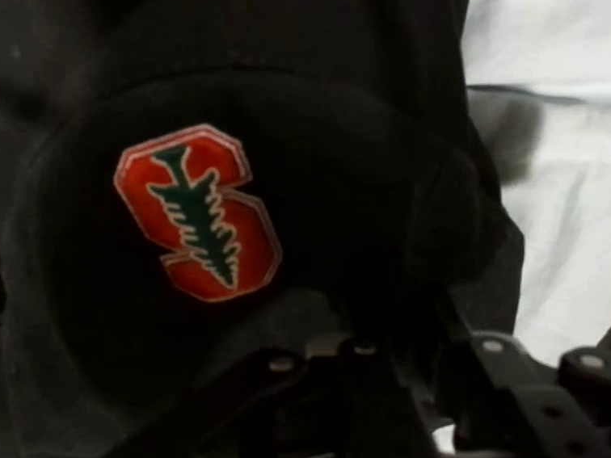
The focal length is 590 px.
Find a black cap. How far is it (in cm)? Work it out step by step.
Location: (196, 217)
Edges: (7, 312), (470, 159)
Size in the image = sqrt((470 - 7)**2 + (312 - 159)**2) = 488 px
Actual size ~ 12.7 cm
Distance = focal length * actual size / size in the image = 590 * 12.7 / 488 = 15.4 cm
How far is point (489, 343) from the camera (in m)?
0.130
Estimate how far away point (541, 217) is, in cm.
22.4
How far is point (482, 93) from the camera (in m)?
0.203
